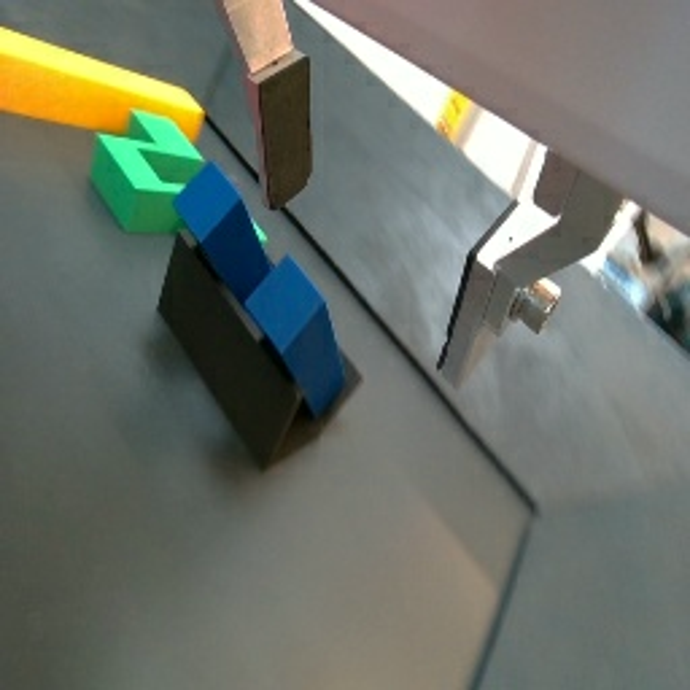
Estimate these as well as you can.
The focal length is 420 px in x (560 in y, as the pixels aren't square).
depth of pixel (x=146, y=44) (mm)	498
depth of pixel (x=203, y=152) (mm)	504
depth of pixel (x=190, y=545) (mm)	202
